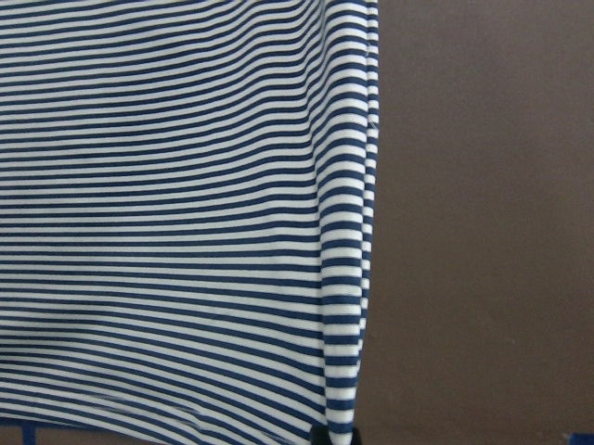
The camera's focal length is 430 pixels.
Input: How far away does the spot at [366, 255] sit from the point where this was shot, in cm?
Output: approximately 17cm
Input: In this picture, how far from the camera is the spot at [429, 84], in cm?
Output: approximately 24cm
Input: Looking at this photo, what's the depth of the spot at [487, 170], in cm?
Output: approximately 24cm
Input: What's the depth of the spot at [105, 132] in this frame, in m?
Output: approximately 0.23m
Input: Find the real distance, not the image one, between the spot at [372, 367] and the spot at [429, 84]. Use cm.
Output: approximately 16cm
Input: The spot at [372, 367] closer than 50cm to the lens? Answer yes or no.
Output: yes
